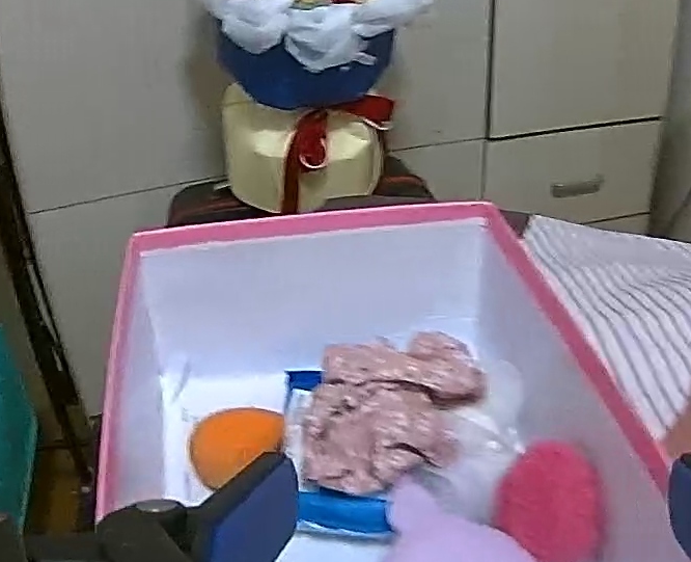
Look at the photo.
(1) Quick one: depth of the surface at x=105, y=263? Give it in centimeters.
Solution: 110.6 centimeters
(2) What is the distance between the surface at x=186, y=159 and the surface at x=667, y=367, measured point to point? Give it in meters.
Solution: 0.764 meters
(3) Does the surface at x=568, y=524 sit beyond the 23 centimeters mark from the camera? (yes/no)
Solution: Yes
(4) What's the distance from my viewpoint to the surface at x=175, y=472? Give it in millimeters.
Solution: 401 millimeters
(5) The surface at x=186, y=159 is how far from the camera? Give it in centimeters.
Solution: 105.5 centimeters
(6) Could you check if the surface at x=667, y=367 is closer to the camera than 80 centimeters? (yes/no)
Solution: Yes
